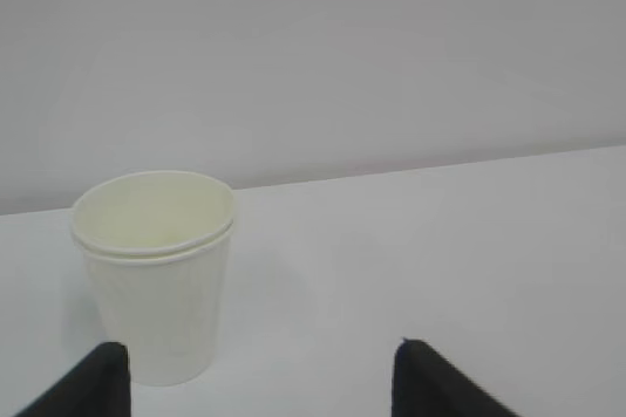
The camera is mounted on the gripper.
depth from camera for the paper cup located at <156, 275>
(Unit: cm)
About 24.1 cm.
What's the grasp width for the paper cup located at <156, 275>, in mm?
About 60 mm.
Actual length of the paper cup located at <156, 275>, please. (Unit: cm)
About 10.6 cm.
